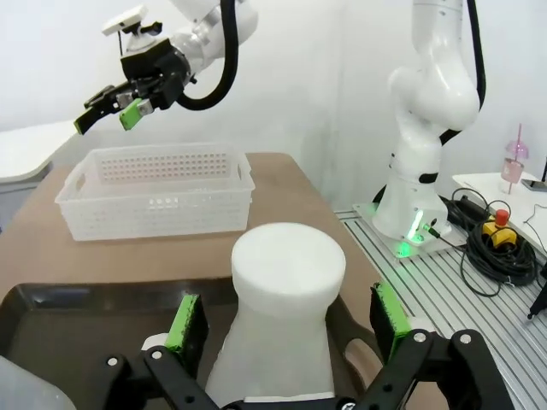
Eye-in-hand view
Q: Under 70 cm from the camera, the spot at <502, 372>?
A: Yes.
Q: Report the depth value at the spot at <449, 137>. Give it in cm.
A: 59.9 cm.
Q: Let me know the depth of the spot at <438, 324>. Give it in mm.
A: 465 mm.
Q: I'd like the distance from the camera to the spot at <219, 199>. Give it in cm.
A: 41.9 cm.
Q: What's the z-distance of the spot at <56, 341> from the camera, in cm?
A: 24.5 cm.
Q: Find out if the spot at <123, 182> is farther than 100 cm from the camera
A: No.
